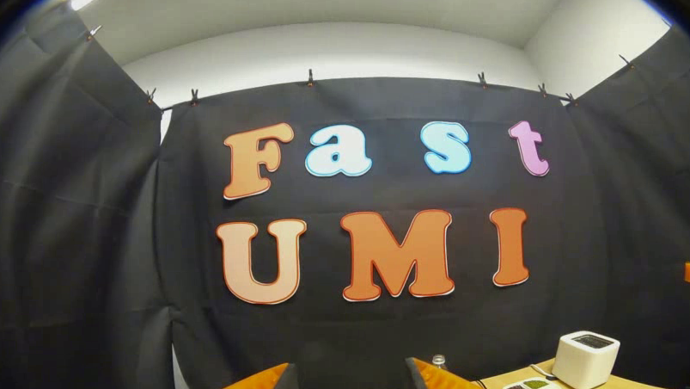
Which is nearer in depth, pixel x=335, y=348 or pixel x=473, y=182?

pixel x=335, y=348

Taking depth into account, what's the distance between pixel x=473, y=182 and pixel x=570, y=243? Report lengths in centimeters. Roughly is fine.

~46 cm

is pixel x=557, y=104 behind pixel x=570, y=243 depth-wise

yes

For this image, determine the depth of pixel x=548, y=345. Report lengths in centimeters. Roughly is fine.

~63 cm

